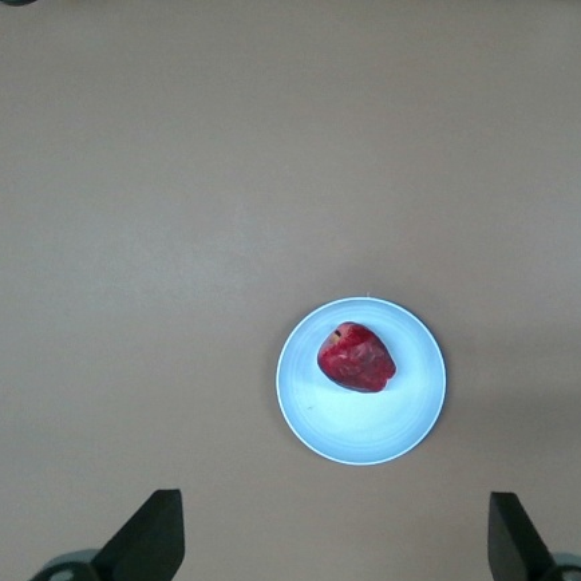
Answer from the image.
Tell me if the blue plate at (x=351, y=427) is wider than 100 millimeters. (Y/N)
Y

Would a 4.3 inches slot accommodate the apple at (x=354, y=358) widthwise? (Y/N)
Y

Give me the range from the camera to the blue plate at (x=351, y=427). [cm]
63.8 centimeters

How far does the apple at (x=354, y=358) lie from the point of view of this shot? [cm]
56.8 centimeters

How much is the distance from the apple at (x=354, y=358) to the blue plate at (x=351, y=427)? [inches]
4.5 inches

